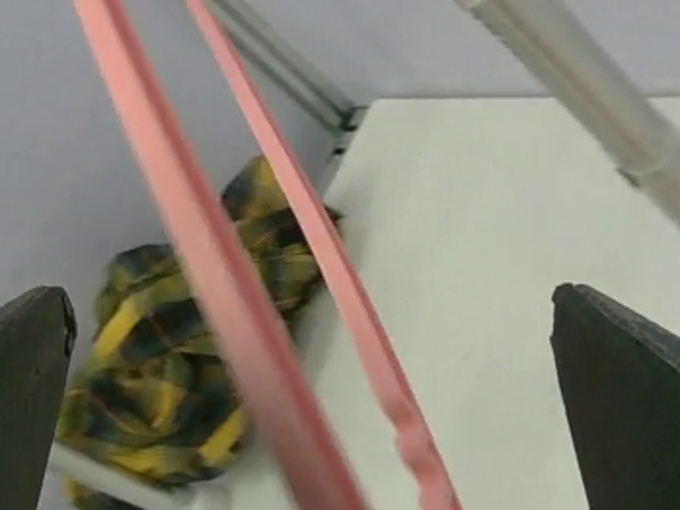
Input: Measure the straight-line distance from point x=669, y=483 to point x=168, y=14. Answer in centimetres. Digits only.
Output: 77.6
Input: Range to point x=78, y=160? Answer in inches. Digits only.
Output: 30.2
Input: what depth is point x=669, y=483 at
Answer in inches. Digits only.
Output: 4.1
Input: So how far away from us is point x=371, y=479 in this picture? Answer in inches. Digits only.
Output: 25.1
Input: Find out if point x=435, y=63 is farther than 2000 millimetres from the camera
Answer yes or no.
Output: No.
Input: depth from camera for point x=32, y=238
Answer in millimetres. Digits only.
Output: 749
